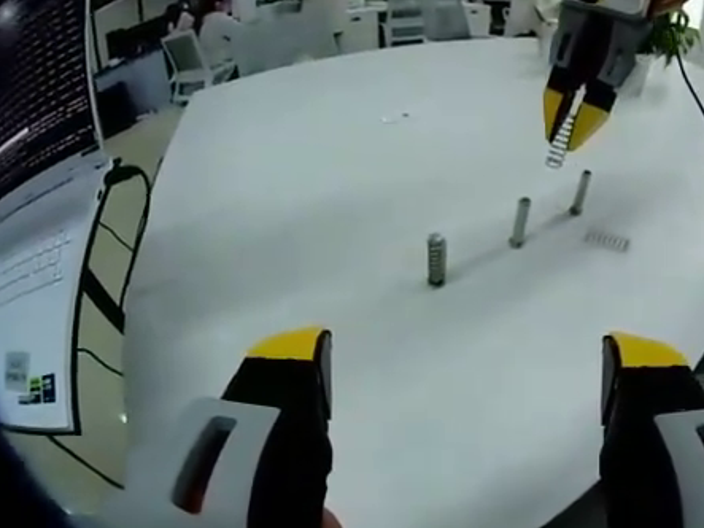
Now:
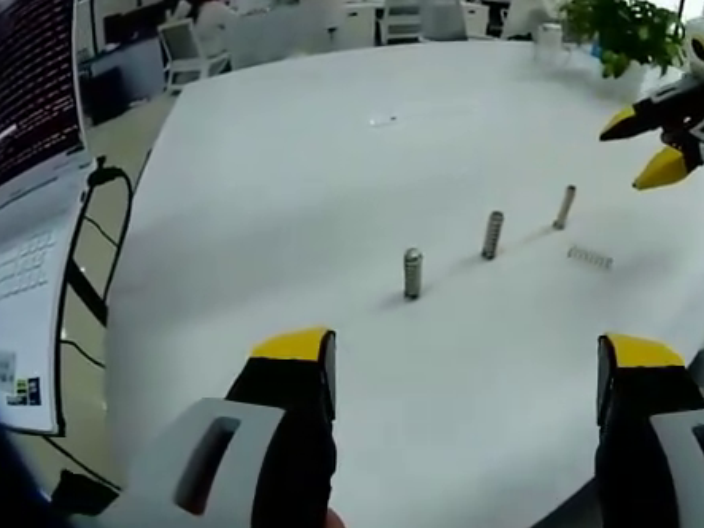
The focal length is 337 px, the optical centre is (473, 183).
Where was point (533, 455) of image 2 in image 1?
[561, 436]
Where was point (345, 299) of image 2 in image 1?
[367, 290]
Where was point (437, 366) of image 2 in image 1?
[462, 351]
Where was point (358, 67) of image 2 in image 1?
[366, 68]
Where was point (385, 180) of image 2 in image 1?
[400, 174]
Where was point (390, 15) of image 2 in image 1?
[392, 18]
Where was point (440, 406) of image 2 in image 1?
[467, 391]
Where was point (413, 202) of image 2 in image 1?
[430, 194]
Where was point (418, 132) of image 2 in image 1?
[430, 128]
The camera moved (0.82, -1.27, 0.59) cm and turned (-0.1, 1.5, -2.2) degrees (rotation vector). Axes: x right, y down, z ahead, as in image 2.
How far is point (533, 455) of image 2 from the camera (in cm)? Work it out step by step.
Match in image 1: (561, 436)
Lens distortion: too large to triangulate
Depth ~ 18.3 cm
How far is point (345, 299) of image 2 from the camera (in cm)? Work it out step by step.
Match in image 1: (367, 290)
Lens distortion: too large to triangulate
Depth ~ 28.3 cm
